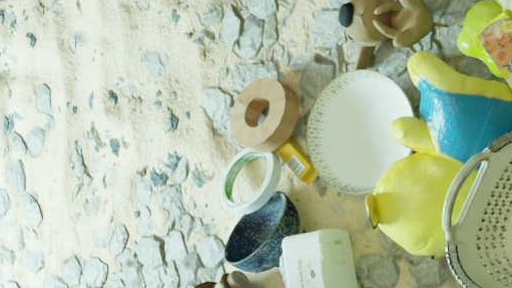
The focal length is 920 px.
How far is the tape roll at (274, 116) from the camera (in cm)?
118.2
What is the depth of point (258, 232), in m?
1.142
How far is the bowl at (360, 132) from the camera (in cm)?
108.5
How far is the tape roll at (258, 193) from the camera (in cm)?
119.9
